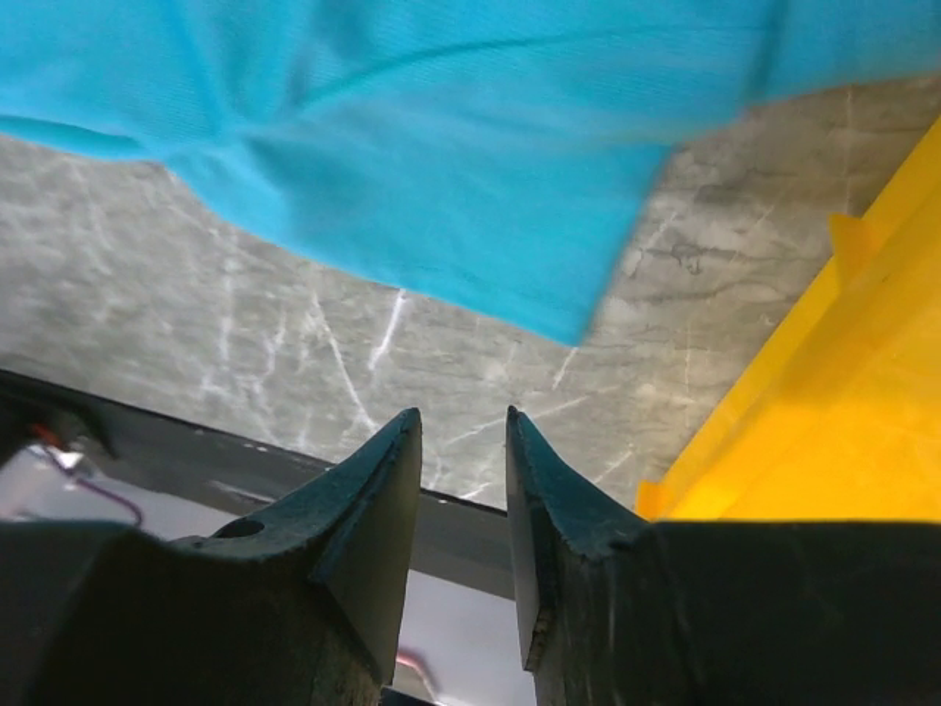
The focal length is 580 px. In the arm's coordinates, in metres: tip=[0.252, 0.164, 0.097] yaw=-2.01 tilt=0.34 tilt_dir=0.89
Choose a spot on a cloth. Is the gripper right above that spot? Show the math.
Cloth: at (462, 153)
Spot straight below the gripper: (546, 244)
Error right in the image ≈ -0.031 m
Error up in the image ≈ 0.030 m
Image right, in the arm's axes = (cos(yaw), sin(yaw)) = (cos(-2.01), sin(-2.01)) = (-0.425, -0.905)
Image up, in the arm's axes = (-sin(yaw), cos(yaw)) = (0.905, -0.425)
Move = error right · image right + error up · image up = -0.031 · (-0.425, -0.905) + 0.030 · (0.905, -0.425) = (0.040, 0.015) m
Target = tip + move = (0.252, 0.164) + (0.040, 0.015) = (0.292, 0.179) m
Distance to move = √(0.040² + 0.015²) = 0.043 m
Lined up (within 0.02 m)? 0.043 ≥ 0.02, so no
